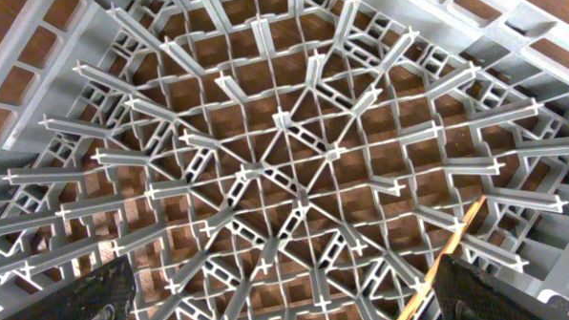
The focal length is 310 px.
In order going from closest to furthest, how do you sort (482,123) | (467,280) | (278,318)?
(467,280)
(482,123)
(278,318)

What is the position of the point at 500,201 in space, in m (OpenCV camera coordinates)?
(0.204, 0.039, 0.288)

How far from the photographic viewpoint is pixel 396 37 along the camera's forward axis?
32.1 cm

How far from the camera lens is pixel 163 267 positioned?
1.027 feet

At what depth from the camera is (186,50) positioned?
0.332 metres

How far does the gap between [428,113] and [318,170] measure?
0.431 feet

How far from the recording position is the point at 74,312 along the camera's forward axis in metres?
0.070

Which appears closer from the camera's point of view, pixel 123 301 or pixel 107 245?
pixel 123 301

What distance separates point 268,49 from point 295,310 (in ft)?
0.861

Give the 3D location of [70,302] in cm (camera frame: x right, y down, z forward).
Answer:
(-4.8, 3.2, 6.8)

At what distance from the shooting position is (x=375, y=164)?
1.064 feet

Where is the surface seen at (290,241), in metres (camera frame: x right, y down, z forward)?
(0.006, 0.085, 0.322)

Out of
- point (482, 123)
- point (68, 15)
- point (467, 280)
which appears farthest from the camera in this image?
point (68, 15)

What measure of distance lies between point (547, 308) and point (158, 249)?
1.112 ft

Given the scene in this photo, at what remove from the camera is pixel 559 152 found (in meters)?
0.257

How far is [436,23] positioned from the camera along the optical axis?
0.283 metres

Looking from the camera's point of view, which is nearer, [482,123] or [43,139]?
[482,123]

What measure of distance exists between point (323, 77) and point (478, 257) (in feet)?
0.795

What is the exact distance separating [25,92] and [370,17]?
1.132 feet

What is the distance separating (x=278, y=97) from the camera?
0.316 meters

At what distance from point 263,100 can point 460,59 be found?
8.02 inches

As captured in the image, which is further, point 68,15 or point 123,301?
point 68,15

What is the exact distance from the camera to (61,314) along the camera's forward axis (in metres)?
0.066
